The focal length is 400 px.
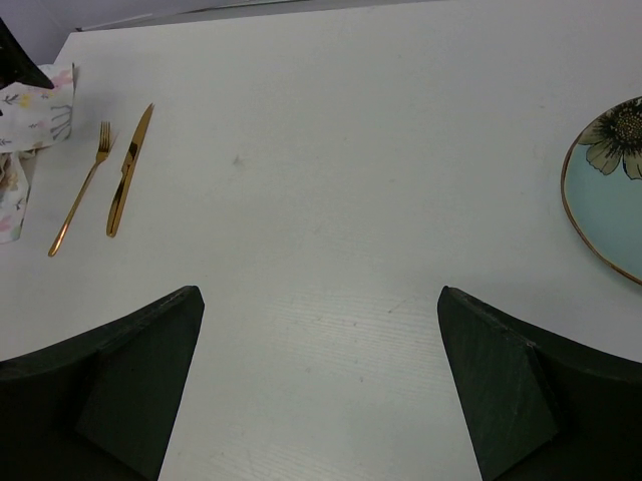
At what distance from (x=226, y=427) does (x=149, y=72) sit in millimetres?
548

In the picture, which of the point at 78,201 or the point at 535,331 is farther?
the point at 78,201

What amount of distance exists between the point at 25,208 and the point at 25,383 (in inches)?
26.68

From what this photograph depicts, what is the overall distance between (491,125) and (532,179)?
0.248 feet

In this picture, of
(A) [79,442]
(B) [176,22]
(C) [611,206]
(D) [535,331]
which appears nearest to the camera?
(A) [79,442]

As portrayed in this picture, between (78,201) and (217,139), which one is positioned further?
(78,201)

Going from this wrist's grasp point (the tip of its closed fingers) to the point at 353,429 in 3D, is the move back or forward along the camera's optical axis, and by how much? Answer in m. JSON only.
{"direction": "forward", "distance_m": 0.196}

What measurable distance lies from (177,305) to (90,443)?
50mm

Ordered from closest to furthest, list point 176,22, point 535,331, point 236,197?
point 535,331 → point 236,197 → point 176,22

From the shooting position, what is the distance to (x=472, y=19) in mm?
474

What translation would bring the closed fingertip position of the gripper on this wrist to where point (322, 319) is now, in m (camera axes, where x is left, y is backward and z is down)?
(-0.005, -0.241, 0.058)

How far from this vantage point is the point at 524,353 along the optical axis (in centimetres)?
8.5

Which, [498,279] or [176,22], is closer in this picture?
[498,279]

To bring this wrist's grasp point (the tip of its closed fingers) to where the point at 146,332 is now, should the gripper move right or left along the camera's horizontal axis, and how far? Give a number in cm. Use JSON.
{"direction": "left", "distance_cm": 4.5}

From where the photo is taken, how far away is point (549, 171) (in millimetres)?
377

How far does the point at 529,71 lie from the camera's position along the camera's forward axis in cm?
42.4

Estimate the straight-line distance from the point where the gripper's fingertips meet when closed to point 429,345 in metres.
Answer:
0.237

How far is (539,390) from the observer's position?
7.9cm

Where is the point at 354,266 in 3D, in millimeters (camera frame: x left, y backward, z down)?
(-37, -401, 27)

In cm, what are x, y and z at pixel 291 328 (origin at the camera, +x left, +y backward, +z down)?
(2.6, -39.7, 8.9)

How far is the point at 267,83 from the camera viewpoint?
1.766 feet

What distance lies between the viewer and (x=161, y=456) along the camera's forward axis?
114 millimetres

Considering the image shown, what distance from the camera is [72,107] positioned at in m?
0.663

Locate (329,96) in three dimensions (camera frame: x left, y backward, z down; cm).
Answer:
(-1.5, -49.5, -17.9)

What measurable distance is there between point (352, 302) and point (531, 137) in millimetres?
245

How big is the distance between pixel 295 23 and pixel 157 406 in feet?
1.911

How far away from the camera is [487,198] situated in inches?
15.16
